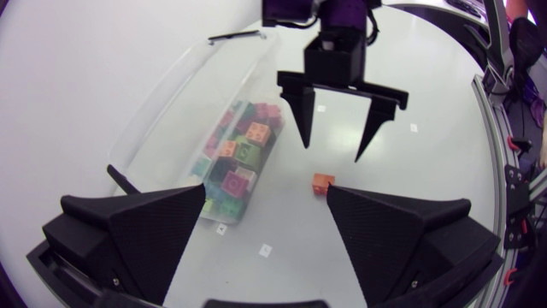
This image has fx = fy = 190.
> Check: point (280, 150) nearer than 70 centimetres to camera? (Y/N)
Y
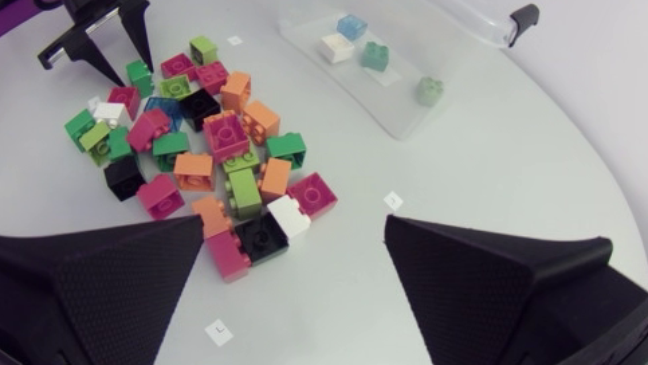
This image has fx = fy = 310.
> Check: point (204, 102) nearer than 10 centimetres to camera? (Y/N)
N
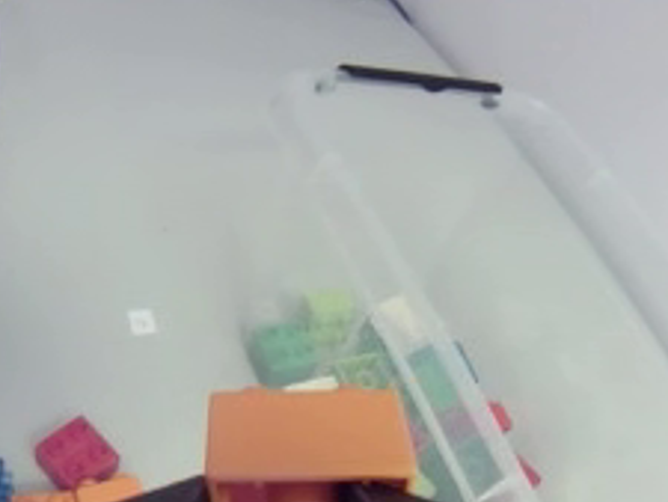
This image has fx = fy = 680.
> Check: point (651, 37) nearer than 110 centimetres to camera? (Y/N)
Y
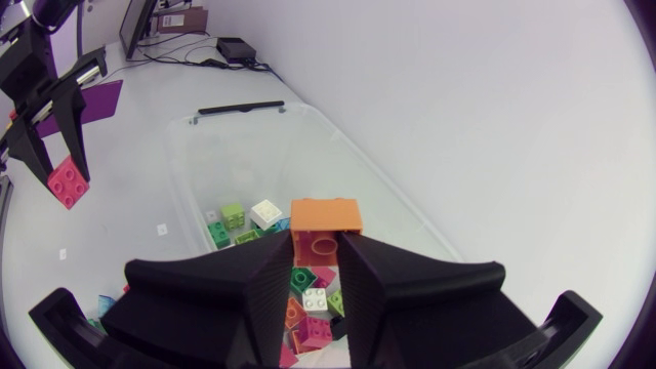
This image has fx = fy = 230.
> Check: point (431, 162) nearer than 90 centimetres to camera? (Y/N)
Y
